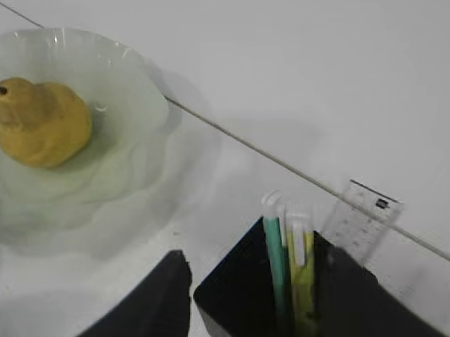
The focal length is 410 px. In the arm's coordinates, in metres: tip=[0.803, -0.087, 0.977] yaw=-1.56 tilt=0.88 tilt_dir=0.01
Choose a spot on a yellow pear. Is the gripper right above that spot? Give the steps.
Yellow pear: at (42, 120)
Where the gripper would land: (247, 325)
Gap right in the image ≈ -0.160 m
Gap up in the image ≈ 0.154 m
Image right, in the arm's axes = (cos(yaw), sin(yaw)) = (cos(-1.56), sin(-1.56)) = (0.011, -1.000)
Image up, in the arm's axes = (-sin(yaw), cos(yaw)) = (1.000, 0.011)
Move = gap right * image right + gap up * image up = -0.160 * (0.011, -1.000) + 0.154 * (1.000, 0.011) = (0.152, 0.162) m
Target = tip + move = (0.803, -0.087) + (0.152, 0.162) = (0.955, 0.075) m
Distance to move = sqrt(0.152^2 + 0.162^2) = 0.222 m
Lined up (within 0.02 m)? 0.222 >= 0.02, so no
